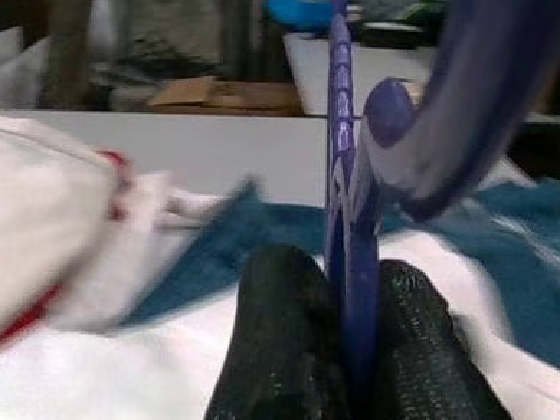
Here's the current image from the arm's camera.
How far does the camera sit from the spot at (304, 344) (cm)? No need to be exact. The range from the camera to the spot at (304, 344) is 6 cm.
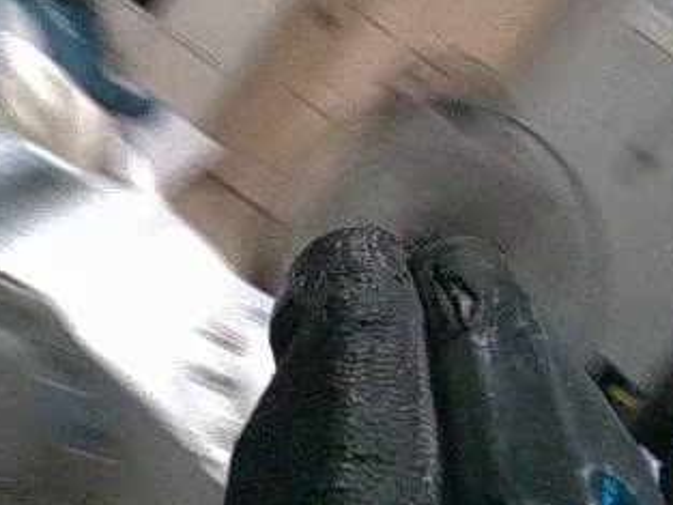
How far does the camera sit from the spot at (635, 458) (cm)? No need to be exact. The range from the camera to the spot at (635, 458) is 7 cm.
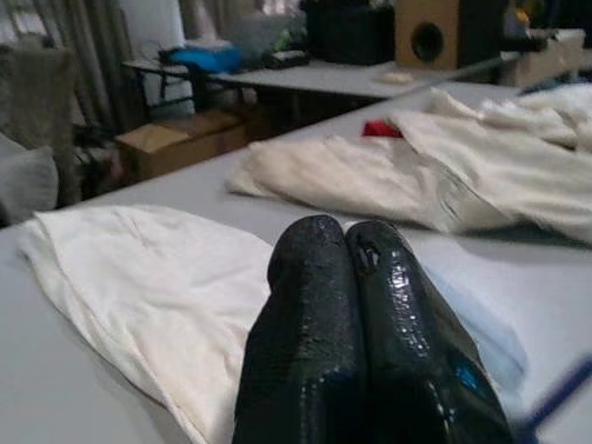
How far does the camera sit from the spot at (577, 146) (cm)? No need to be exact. The range from the camera to the spot at (577, 146) is 55 cm.
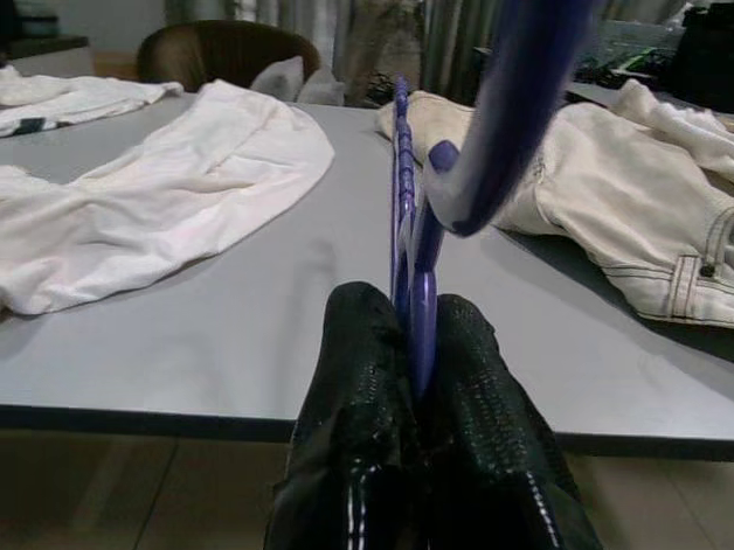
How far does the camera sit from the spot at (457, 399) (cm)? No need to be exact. The range from the camera to the spot at (457, 399) is 6 cm.
